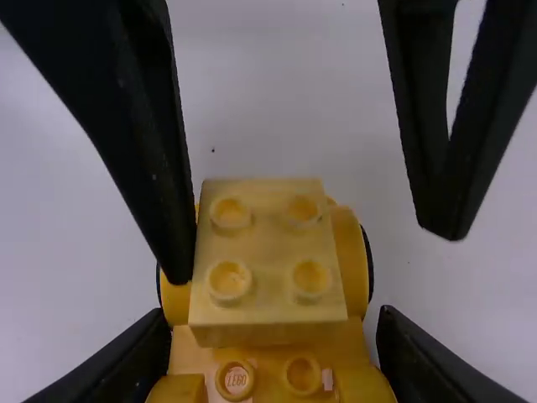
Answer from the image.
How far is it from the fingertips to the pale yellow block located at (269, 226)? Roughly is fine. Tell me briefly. The pale yellow block located at (269, 226) lies roughly 3 cm from the fingertips.
